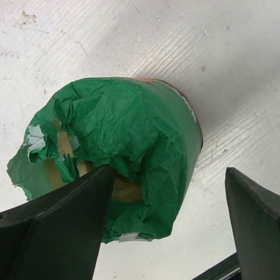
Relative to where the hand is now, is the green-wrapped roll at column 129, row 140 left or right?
Left.
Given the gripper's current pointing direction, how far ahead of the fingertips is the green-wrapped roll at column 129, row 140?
0.4 inches.
